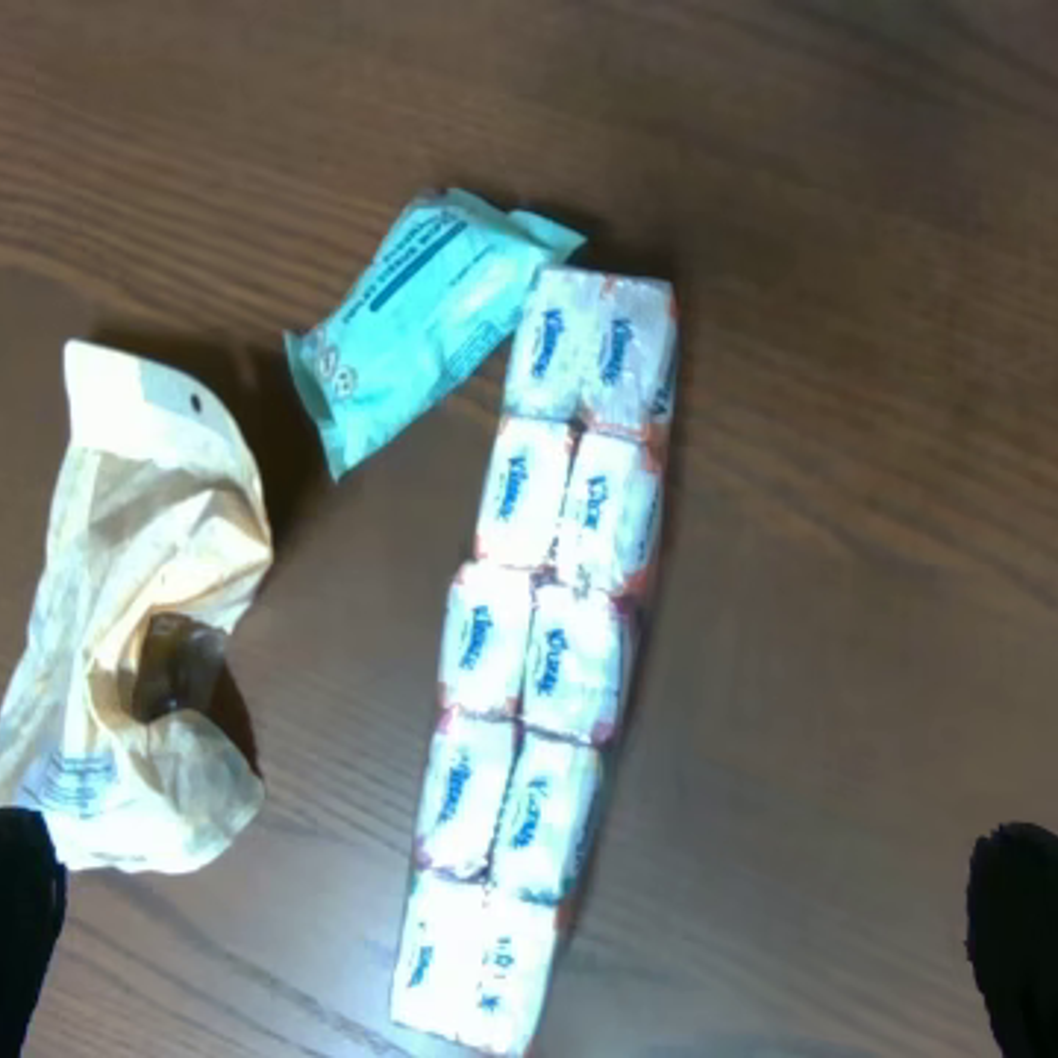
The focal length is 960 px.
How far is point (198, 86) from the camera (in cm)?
43.5
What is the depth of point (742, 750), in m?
0.386
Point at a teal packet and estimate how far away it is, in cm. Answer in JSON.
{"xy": [430, 310], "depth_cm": 36.8}
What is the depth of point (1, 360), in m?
0.434
